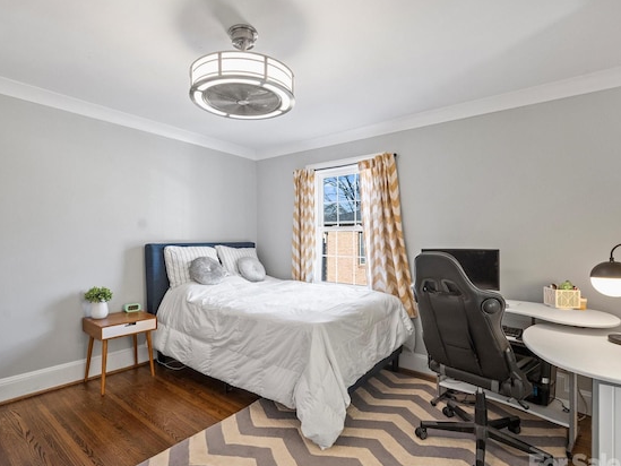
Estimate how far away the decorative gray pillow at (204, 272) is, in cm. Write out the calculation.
Edge pixels: (188, 271), (225, 271)
Actual span ≈ 37.9 cm
Span in the image = 225 - 188 = 37 px
Focal length ≈ 320 px
Distance = focal length × actual span / span in the image = 320 × 37.9 / 37 = 327.8 cm
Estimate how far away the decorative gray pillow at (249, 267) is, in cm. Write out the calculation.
Edge pixels: (236, 269), (265, 269)
Actual span ≈ 32.6 cm
Span in the image = 265 - 236 = 29 px
Distance = focal length × actual span / span in the image = 320 × 32.6 / 29 = 359.7 cm
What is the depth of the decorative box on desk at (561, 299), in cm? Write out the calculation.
Edge pixels: (542, 296), (581, 299)
Actual span ≈ 27.0 cm
Span in the image = √((581 - 542)² + (299 - 296)²) = 39 px
Distance = focal length × actual span / span in the image = 320 × 27.0 / 39 = 221.5 cm
